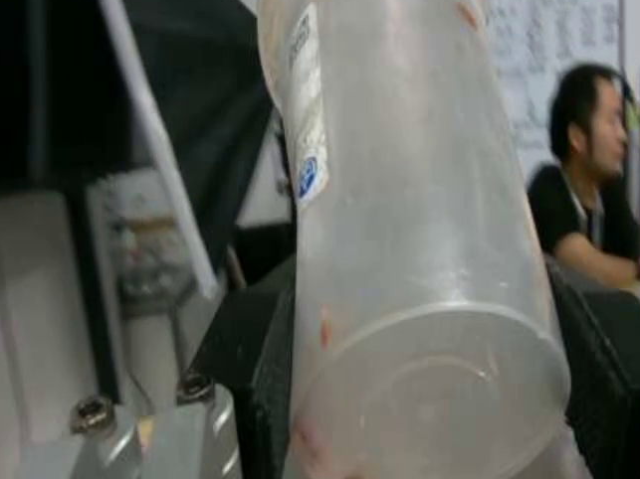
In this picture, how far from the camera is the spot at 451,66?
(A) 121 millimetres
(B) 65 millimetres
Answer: (A) 121 millimetres
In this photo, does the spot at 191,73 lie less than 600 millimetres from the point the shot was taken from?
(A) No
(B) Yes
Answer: (A) No
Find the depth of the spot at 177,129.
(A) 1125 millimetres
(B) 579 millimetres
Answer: (A) 1125 millimetres
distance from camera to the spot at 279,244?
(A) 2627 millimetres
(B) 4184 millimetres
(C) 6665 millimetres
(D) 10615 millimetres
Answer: (A) 2627 millimetres
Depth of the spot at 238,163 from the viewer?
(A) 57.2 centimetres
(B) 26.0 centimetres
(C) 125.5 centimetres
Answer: (C) 125.5 centimetres
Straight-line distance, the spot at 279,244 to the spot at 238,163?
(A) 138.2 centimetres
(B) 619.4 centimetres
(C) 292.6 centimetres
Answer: (A) 138.2 centimetres
